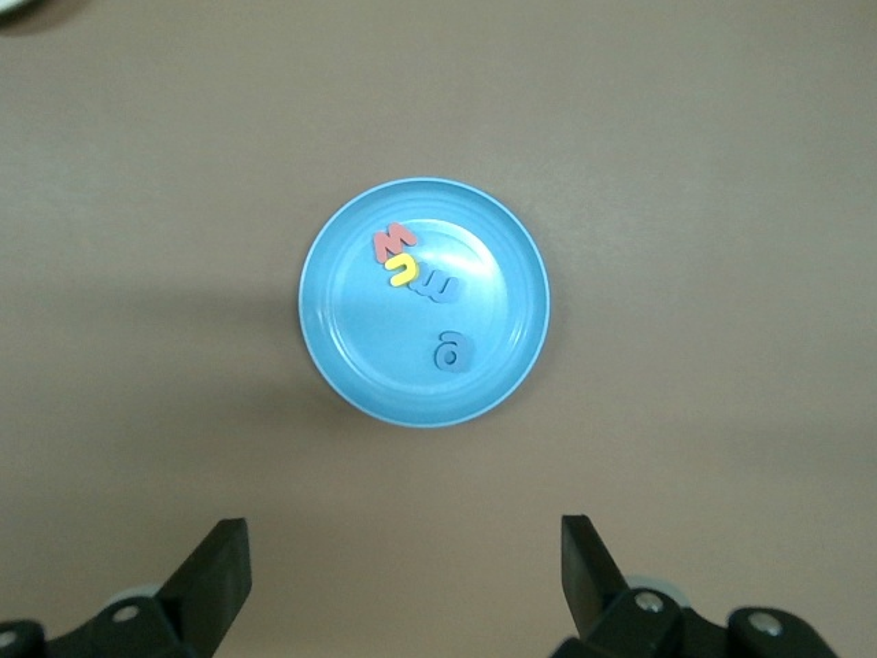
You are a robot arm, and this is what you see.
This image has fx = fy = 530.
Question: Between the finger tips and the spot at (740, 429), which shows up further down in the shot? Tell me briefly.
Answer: The finger tips are further down in the shot.

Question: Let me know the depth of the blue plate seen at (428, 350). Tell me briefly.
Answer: 44.3 cm.

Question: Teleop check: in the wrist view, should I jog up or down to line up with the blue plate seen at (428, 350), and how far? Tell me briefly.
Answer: Target offset 1.1 cm up.

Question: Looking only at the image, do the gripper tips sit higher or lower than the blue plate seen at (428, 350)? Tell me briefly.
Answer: The gripper tips are lower in the image.

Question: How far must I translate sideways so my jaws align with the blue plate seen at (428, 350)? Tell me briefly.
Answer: About 0.2 cm right, I think.

